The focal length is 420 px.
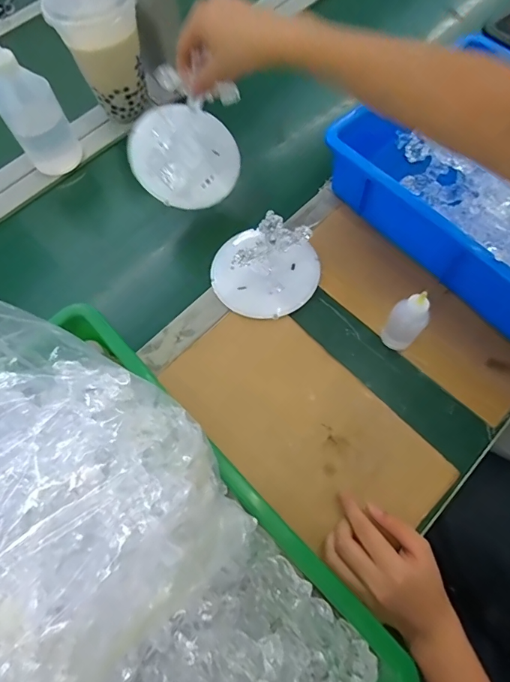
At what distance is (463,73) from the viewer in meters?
0.270

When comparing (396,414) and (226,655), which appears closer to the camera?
(226,655)

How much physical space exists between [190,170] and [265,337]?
21.8cm

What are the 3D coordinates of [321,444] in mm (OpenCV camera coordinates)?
(68, 104, 437)

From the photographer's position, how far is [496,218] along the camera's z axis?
16.57 inches

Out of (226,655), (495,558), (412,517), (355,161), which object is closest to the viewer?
(226,655)

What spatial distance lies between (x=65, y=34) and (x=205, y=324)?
0.405 m

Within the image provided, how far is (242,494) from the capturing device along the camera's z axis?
1.114ft

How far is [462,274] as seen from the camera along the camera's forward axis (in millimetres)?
454

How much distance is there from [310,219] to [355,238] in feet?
0.217

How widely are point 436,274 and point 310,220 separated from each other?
6.70 inches

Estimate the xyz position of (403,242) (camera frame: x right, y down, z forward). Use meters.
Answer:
(0.179, -0.119, 0.505)

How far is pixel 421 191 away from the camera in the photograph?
533 mm

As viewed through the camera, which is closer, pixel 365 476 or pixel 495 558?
pixel 365 476

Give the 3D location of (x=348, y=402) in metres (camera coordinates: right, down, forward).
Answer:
(0.098, 0.064, 0.448)

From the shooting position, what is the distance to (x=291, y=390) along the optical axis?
450 mm

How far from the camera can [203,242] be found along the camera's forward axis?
0.683 metres

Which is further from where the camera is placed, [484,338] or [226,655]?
[484,338]

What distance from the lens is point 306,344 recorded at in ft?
1.550

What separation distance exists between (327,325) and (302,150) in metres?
0.286

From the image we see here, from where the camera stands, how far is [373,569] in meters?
0.359

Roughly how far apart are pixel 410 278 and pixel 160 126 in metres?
0.338

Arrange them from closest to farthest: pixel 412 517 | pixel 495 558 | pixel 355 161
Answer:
pixel 412 517
pixel 355 161
pixel 495 558
